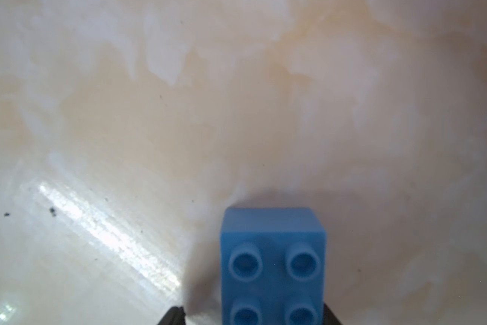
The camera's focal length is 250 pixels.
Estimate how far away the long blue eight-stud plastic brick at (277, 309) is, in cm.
7.5
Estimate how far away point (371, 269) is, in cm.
9.6
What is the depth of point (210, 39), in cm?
8.2
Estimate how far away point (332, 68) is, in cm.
8.4
